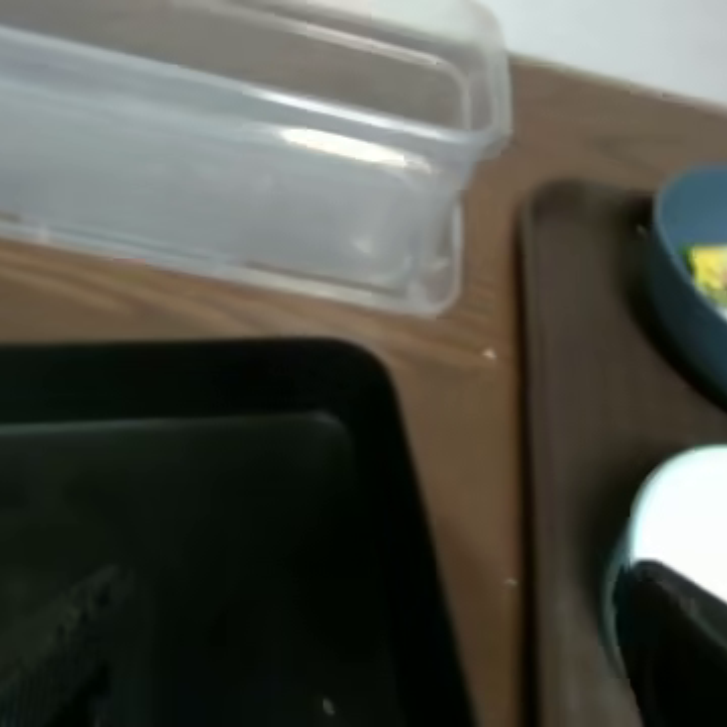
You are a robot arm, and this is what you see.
Q: Estimate the distance between the fingertips and the bowl at (x=723, y=202).
A: approximately 0.386 m
